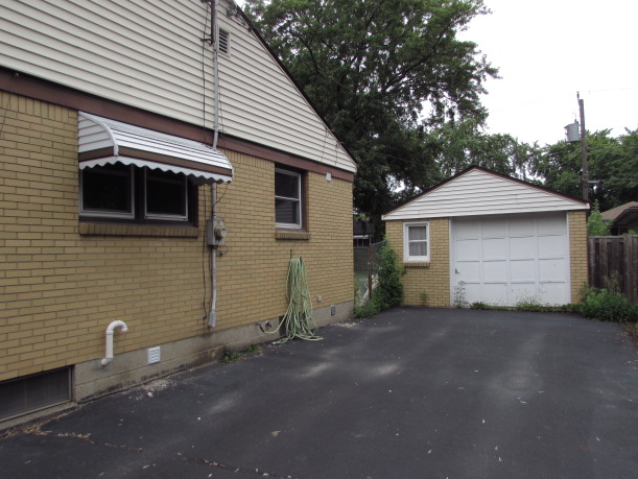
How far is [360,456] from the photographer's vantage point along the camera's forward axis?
134 inches

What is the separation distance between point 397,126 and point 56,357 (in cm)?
2141

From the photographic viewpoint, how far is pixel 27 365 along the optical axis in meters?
3.94

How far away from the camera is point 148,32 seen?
5.38 metres

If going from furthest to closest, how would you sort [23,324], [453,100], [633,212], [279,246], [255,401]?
1. [453,100]
2. [633,212]
3. [279,246]
4. [255,401]
5. [23,324]

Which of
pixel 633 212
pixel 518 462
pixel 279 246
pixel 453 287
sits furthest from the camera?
pixel 633 212

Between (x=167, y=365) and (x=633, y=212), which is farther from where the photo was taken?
(x=633, y=212)

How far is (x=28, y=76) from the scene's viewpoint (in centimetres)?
410

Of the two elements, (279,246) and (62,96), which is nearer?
(62,96)

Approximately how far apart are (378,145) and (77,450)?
778 inches

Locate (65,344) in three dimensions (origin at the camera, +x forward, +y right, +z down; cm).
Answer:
(425, -251, 104)

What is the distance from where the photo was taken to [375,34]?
2054cm

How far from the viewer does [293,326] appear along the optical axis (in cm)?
766

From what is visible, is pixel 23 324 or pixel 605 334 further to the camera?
pixel 605 334

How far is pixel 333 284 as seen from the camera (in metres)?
9.15

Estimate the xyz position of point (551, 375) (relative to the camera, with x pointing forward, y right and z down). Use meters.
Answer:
(5.56, 3.01, 1.75)

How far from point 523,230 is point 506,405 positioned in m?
7.53

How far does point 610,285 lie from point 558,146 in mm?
33494

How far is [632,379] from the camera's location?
17.6 feet

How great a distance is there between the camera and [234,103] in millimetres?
6616

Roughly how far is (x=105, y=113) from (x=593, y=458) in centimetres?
569

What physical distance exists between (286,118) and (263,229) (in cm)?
218

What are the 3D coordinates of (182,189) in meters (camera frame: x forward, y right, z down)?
(5.86, -1.86, -0.68)
